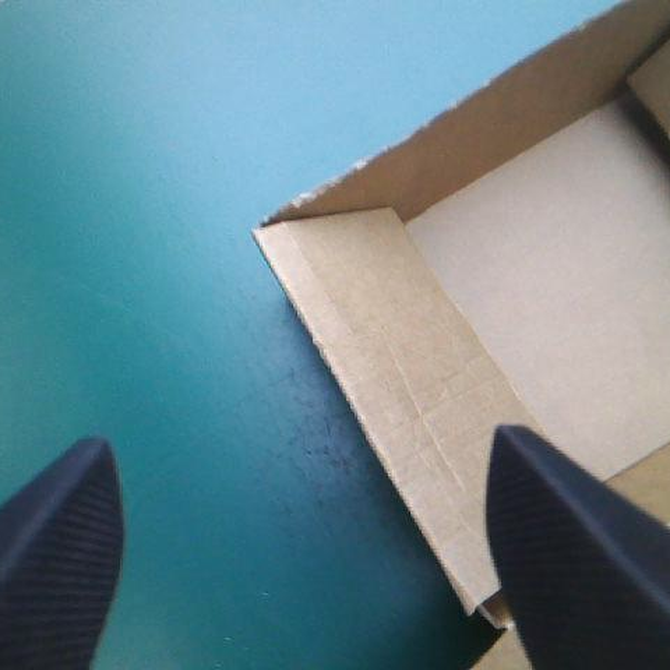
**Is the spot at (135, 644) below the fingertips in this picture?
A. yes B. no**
A

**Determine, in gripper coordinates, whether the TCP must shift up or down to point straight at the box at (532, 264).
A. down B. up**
A

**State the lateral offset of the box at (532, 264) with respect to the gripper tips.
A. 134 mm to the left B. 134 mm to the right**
B

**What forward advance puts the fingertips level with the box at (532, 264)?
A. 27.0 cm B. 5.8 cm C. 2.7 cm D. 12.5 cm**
A

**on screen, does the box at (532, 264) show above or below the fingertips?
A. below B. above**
B

